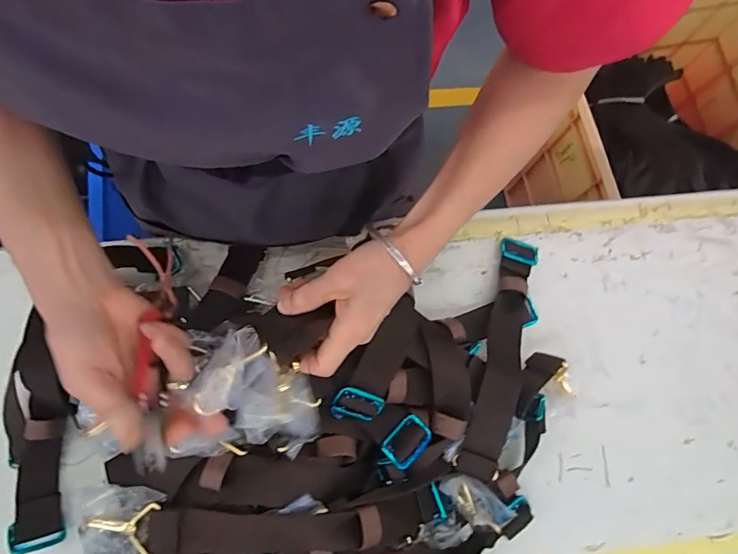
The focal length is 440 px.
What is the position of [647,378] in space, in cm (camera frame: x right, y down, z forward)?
(32.4, 11.8, 51.2)

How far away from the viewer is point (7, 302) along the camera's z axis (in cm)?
52.4

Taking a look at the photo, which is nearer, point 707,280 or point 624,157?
point 707,280

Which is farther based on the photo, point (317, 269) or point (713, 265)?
point (713, 265)

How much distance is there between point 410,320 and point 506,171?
0.160m

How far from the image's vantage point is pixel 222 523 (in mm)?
360

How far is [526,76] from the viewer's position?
29.7cm

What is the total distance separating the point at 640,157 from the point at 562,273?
789mm

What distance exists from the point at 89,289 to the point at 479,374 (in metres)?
0.330

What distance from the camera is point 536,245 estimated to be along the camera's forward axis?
0.524m

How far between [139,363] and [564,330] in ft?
1.425

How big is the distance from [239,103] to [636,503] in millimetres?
555

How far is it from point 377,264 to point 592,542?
403 mm

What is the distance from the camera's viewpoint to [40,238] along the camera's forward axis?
0.296 meters

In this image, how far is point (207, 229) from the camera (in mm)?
434

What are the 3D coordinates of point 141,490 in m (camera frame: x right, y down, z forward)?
(-0.190, 0.179, 0.368)

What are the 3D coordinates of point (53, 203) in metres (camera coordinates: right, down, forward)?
(-0.221, -0.052, 0.306)

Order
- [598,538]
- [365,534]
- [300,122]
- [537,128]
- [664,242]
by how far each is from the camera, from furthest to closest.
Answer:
[664,242]
[598,538]
[365,534]
[537,128]
[300,122]

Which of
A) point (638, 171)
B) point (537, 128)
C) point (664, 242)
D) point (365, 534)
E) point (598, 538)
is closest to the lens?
point (537, 128)

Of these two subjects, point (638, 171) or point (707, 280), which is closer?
point (707, 280)

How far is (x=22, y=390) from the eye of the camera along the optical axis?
1.343 feet

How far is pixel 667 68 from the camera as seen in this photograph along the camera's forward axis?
1.148 metres

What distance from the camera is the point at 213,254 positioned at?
497 millimetres
